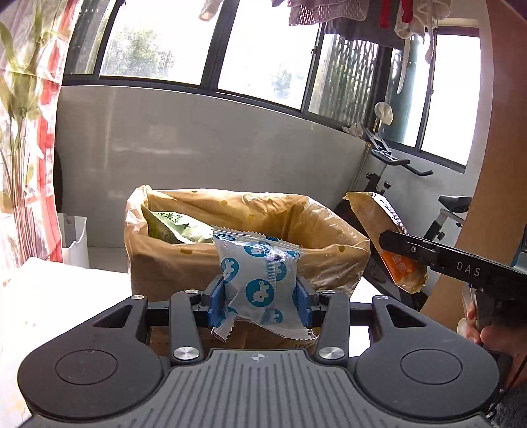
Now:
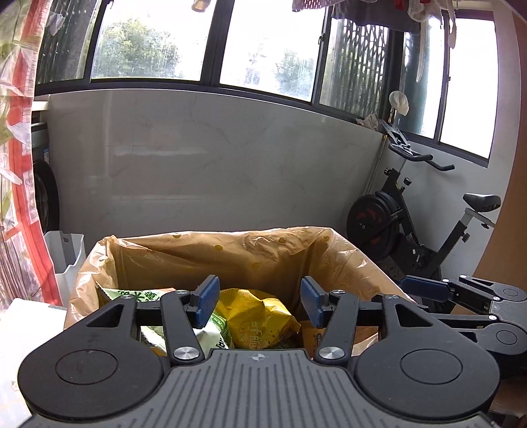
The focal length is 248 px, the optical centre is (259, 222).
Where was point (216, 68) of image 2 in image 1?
[216, 74]
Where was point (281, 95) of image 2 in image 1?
[273, 102]
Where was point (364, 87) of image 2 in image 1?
[351, 97]
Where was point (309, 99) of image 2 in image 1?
[299, 107]
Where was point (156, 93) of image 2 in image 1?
[161, 93]
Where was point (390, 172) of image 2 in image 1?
[371, 176]
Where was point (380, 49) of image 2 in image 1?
[369, 63]
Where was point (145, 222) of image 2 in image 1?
hidden
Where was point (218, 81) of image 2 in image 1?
[217, 86]
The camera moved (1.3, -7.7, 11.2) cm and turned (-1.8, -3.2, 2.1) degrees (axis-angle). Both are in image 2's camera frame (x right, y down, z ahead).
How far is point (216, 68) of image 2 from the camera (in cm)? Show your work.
In image 1: (216, 74)
Lens distortion: too large to triangulate
Estimated depth ≈ 123.1 cm
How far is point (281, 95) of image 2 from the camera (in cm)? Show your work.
In image 1: (273, 102)
Lens distortion: too large to triangulate
Estimated depth ≈ 145.0 cm
